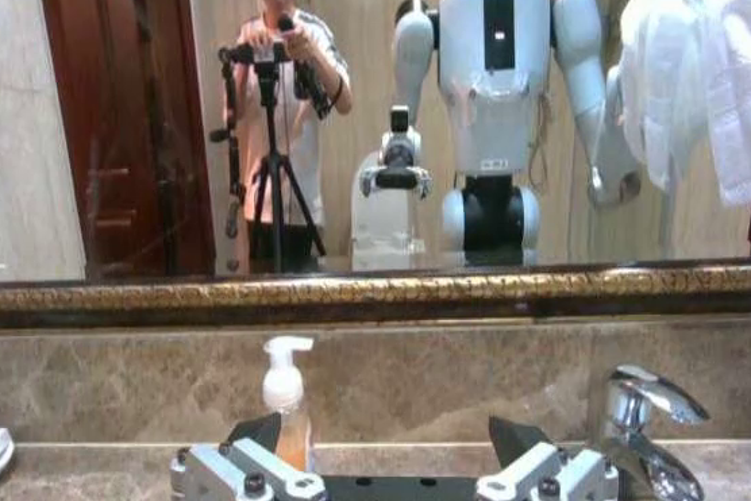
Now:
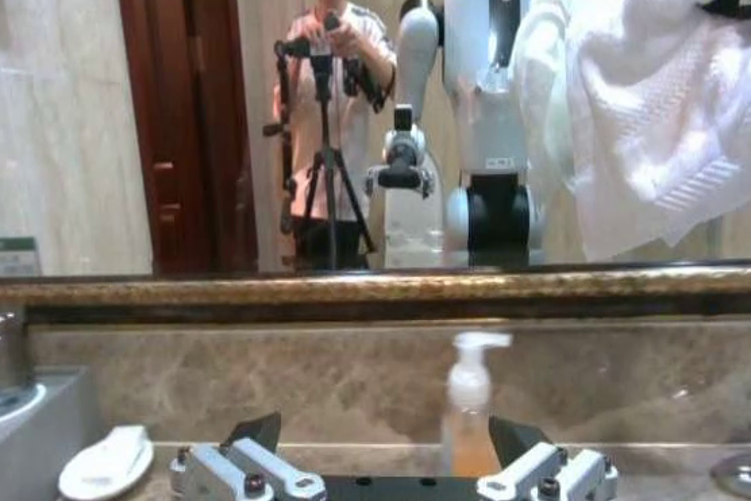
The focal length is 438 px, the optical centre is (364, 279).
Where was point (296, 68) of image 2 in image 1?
[244, 73]
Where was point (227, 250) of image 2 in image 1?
[183, 254]
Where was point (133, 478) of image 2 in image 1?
out of view
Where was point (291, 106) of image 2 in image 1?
[239, 111]
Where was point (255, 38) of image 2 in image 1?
[209, 44]
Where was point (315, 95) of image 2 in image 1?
[261, 101]
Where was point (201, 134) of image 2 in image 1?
[156, 139]
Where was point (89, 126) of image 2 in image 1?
[8, 134]
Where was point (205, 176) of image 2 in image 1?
[161, 180]
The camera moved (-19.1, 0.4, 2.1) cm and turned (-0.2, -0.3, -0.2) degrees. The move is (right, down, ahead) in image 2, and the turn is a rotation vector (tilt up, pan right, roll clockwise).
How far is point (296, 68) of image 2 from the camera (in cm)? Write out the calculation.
In image 1: (244, 73)
Lens distortion: small, but non-square pixels can throw off triangulation
Depth ≈ 152.2 cm
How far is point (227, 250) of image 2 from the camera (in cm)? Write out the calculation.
In image 1: (183, 254)
Lens distortion: small
With the camera's turn undone = (183, 254) rotated by (0.2, 0.3, 0.2) degrees = (186, 252)
Parallax in x = 186 − 227 = -41 px
Pixels from centre = 186 − 364 = -178 px
Depth = (focal length × move right − pixels from centre × move ahead) / parallax = (438 × (-19.1) − (-178) × 2.1) / (-41) = (-8365.8 − (-373.8)) / (-41) = -7992 / (-41) = 194.9 cm
